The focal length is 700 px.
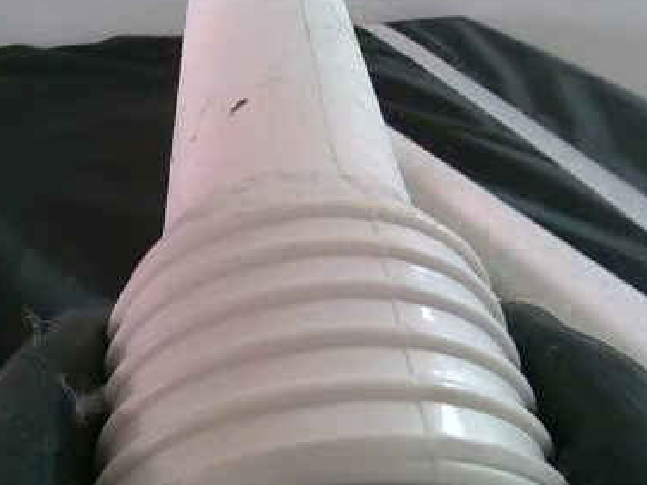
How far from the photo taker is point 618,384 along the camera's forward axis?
0.071 m

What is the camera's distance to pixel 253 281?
66 mm

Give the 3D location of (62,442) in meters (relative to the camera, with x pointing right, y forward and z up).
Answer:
(-0.024, 0.061, -0.019)

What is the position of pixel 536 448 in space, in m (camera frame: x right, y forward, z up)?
(0.020, 0.067, -0.019)

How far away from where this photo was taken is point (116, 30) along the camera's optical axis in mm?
489

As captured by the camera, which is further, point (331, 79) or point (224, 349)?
point (331, 79)

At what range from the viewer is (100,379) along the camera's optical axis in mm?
72

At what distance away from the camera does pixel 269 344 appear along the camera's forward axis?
0.061 meters

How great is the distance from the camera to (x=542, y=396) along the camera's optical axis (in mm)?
76

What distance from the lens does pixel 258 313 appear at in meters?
0.064

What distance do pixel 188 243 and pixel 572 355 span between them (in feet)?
0.138

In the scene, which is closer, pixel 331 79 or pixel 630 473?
pixel 630 473

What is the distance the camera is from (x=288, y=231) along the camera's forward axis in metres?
0.070

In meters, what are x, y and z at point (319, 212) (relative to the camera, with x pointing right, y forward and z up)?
(-0.001, 0.071, 0.003)

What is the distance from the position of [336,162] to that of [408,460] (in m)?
0.040

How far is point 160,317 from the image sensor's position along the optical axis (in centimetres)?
6.9

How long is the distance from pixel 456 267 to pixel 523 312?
0.017 metres

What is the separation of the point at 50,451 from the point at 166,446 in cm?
1.1

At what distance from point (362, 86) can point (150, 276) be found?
0.163ft

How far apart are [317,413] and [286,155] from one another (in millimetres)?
38
